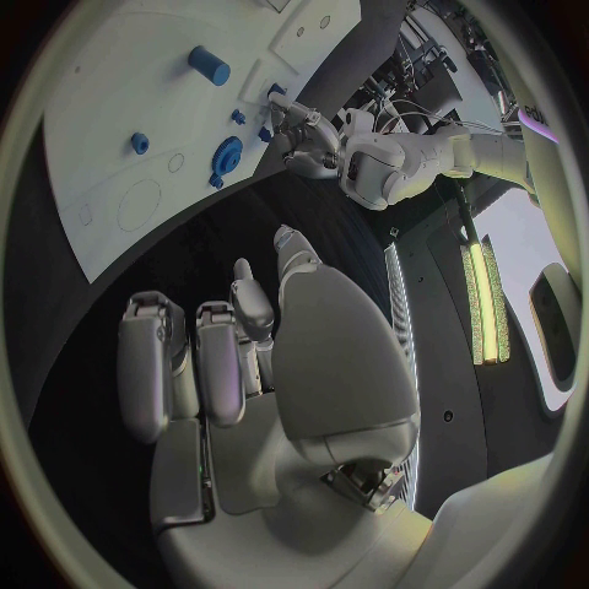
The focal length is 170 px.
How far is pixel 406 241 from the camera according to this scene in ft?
7.25

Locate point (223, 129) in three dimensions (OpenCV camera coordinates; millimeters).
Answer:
(-94, -187, 179)

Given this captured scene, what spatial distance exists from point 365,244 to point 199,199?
6.774 feet

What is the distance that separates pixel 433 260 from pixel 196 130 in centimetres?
237.7

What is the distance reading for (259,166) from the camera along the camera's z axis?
1.263 ft

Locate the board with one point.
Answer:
(112, 86)

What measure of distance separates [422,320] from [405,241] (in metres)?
1.38

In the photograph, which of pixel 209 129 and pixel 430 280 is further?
pixel 430 280

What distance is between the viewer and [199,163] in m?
0.19

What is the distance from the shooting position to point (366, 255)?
6.097 ft

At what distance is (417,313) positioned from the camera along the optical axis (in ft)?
4.71

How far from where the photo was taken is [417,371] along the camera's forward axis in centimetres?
112.3

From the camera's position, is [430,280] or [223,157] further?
[430,280]

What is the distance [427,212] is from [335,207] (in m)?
1.84

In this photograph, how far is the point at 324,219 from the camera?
1433 millimetres

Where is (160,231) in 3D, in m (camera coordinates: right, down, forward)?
(-0.219, -0.085, 0.218)

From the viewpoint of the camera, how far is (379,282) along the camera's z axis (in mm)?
1857

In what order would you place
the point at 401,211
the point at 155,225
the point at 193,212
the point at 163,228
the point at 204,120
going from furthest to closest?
the point at 401,211
the point at 193,212
the point at 163,228
the point at 155,225
the point at 204,120
